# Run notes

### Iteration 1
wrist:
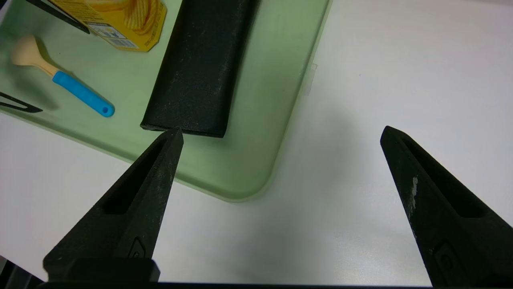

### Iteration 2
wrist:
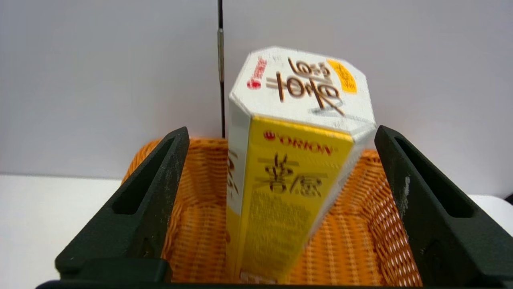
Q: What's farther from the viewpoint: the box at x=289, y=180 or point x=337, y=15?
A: Point x=337, y=15
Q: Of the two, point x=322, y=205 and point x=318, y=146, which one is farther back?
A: Point x=322, y=205
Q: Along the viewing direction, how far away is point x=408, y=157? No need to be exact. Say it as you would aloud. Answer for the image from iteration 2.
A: Ten centimetres
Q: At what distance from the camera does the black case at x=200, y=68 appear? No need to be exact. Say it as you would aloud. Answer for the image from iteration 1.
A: Twenty-two centimetres
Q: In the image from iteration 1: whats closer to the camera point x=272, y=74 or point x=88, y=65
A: Point x=272, y=74
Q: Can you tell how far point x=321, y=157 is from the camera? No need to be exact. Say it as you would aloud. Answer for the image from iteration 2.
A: Eleven centimetres
